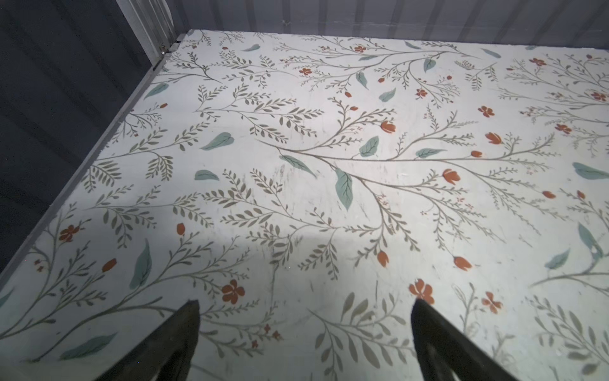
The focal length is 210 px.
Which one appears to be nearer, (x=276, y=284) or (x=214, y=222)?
(x=276, y=284)

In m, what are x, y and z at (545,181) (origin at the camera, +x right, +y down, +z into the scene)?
(0.215, -0.008, 0.191)

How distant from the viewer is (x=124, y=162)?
200mm

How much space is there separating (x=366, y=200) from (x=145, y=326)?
0.175 metres

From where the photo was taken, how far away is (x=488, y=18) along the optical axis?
32.1 cm

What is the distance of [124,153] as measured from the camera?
206 mm

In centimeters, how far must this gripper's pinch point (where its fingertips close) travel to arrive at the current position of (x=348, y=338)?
5.9

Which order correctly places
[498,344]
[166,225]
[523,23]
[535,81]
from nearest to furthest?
[498,344] → [166,225] → [535,81] → [523,23]

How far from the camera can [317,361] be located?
0.126 metres

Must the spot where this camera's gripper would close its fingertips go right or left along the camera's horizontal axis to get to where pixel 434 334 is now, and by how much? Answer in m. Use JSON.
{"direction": "right", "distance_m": 0.048}

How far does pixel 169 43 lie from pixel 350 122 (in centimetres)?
33.7

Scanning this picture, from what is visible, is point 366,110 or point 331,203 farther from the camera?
point 366,110

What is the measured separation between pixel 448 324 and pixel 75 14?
419 mm

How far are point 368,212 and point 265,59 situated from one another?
0.239 meters

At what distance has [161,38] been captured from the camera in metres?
0.346

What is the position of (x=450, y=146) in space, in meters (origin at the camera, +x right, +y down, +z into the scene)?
(0.144, -0.041, 0.211)

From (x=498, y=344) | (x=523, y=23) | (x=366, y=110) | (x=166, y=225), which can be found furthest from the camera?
(x=523, y=23)

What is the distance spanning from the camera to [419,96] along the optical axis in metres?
0.251

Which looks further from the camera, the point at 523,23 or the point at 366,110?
the point at 523,23

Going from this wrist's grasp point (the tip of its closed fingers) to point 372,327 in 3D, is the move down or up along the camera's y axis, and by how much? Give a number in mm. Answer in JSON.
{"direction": "down", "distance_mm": 30}

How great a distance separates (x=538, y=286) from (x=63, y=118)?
450mm

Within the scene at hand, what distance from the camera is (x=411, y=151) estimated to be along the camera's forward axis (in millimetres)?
208

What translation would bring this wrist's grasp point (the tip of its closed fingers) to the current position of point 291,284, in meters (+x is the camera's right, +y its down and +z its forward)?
(-0.008, 0.010, 0.054)

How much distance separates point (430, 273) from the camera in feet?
0.497

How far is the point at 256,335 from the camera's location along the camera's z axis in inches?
5.23

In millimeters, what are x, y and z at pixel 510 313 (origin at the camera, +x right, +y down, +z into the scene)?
(134, 75, 139)

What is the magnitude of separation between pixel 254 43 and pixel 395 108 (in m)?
0.218
